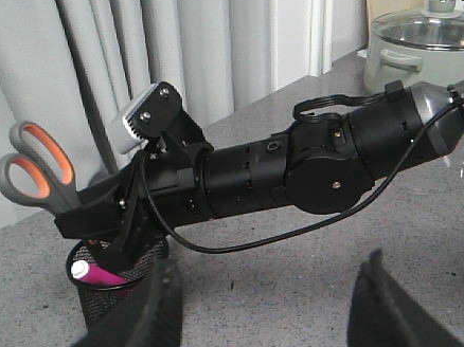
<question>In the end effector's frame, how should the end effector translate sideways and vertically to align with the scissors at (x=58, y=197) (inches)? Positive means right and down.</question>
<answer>[-6.6, 4.5]</answer>
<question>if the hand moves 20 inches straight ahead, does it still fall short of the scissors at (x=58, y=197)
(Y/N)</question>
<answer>N</answer>
